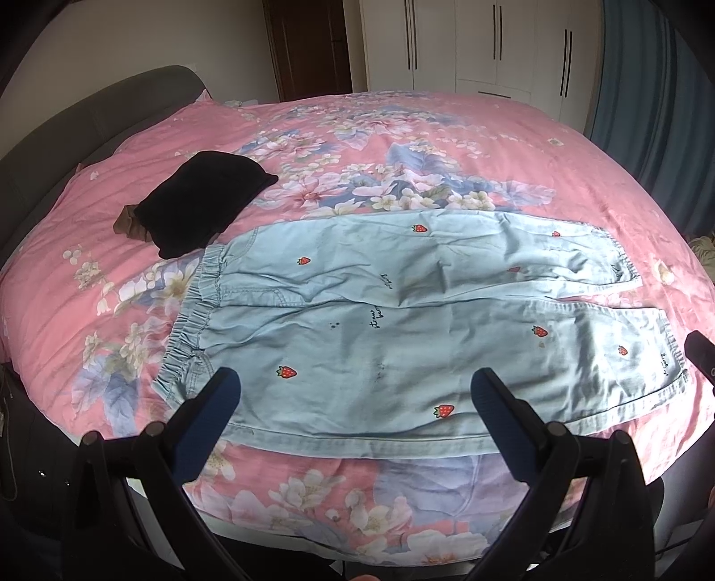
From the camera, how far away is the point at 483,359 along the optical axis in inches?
9.66

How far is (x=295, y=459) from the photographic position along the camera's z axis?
202 mm

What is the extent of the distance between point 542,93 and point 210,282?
9.772 ft

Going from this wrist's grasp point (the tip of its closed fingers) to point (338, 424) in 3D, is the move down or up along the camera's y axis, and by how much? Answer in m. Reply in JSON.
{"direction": "down", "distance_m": 0.081}

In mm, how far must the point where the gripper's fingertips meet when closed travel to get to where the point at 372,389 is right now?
125

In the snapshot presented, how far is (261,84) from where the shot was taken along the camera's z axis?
7.904ft

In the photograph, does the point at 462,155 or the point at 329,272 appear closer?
the point at 329,272

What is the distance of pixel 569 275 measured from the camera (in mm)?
306

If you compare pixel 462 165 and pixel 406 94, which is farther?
pixel 406 94

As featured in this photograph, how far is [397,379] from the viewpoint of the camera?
0.803 feet

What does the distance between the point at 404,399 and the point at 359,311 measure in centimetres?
10.9

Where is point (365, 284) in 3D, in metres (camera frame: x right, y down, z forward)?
(0.008, -0.010, 0.323)

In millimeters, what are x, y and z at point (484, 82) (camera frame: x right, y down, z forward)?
(1122, -1880, 1715)

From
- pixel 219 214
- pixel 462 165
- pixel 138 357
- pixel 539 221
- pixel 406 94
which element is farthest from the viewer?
pixel 406 94

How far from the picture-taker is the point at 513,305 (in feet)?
0.921

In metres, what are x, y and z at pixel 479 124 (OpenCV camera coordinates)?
(0.386, -0.536, 0.691)

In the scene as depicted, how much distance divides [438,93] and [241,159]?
122.6cm

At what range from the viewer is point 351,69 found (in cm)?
213.3

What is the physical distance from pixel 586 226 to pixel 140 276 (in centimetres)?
83.8

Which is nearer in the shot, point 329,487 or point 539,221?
point 329,487

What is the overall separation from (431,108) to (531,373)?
998 millimetres

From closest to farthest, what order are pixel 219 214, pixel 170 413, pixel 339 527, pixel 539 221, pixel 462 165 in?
1. pixel 339 527
2. pixel 170 413
3. pixel 539 221
4. pixel 219 214
5. pixel 462 165

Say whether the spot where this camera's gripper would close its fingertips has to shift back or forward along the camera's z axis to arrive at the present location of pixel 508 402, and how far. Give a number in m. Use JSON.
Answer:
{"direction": "back", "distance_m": 0.053}

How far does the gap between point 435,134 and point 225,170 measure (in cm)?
53.0

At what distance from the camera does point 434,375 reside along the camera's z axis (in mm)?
242

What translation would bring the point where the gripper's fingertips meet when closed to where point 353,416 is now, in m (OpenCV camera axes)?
(-0.005, 0.075, 0.095)

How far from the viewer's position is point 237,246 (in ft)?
1.219
